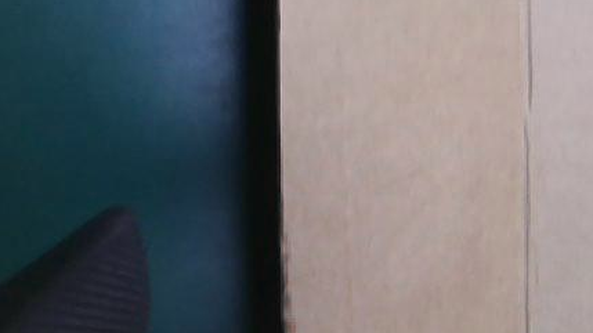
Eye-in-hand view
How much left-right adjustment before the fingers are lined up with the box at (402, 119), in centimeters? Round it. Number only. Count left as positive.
-1
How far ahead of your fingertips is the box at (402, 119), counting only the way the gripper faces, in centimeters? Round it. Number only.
10
